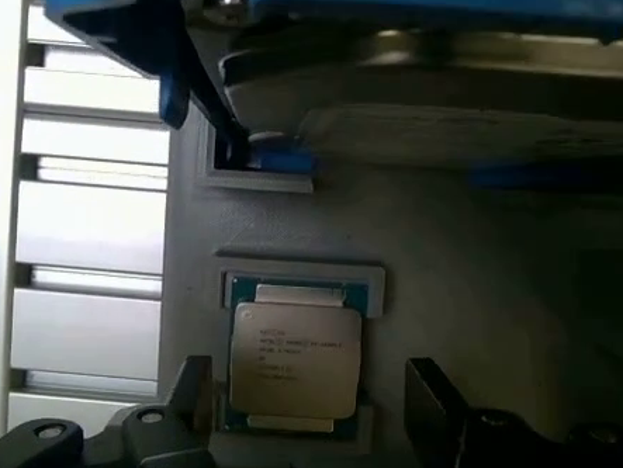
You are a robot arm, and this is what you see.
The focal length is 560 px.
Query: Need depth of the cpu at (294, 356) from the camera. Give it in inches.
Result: 7.0
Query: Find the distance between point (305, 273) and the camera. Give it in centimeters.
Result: 18.0
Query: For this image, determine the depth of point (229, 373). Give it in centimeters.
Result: 17.9
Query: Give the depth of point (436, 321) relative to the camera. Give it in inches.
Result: 7.7
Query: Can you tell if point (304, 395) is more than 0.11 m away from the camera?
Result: yes
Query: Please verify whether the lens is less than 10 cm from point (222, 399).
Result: no
